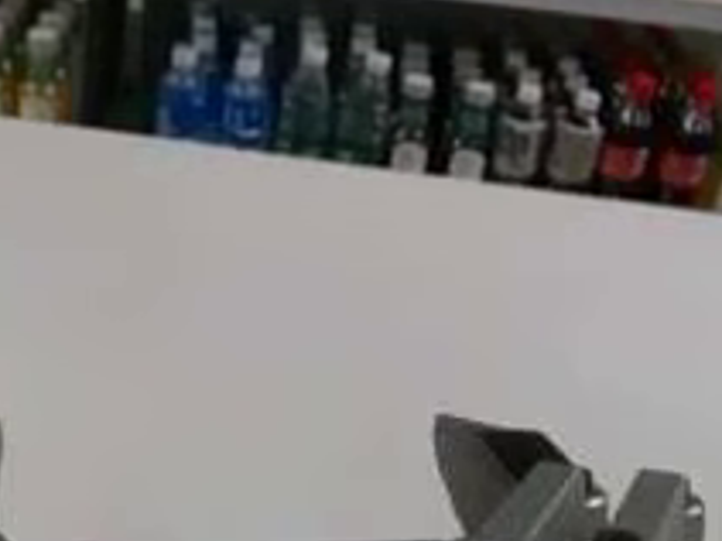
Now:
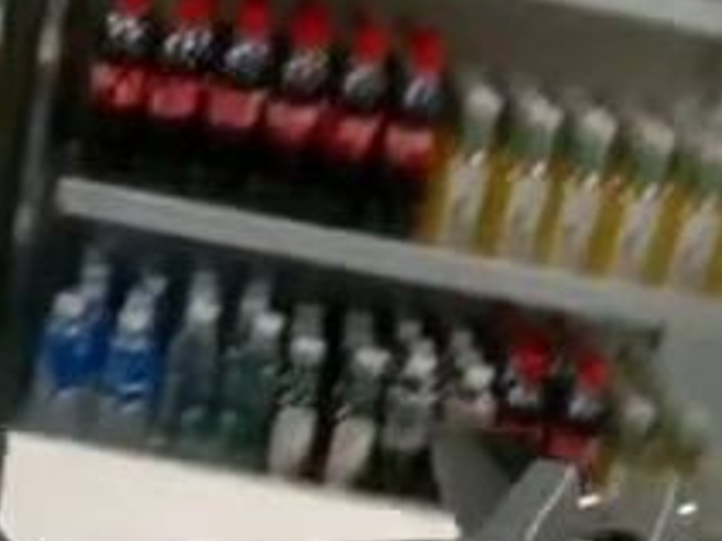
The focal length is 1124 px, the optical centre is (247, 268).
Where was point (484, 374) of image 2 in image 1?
[592, 99]
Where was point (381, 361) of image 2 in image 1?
[490, 92]
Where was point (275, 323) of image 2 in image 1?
[384, 62]
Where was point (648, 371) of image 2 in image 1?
out of view
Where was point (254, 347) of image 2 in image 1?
[365, 87]
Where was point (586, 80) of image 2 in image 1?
out of view
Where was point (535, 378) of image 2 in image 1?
[644, 100]
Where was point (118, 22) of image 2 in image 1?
out of view
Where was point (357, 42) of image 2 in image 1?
out of view
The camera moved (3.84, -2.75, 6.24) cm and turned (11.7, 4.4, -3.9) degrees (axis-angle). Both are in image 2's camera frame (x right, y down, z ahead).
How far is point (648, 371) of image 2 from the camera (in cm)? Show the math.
In image 1: out of view, so can't triangulate
Depth by eye ≈ 150.8 cm
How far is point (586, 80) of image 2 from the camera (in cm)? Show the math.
In image 1: out of view, so can't triangulate
Depth by eye ≈ 164.6 cm
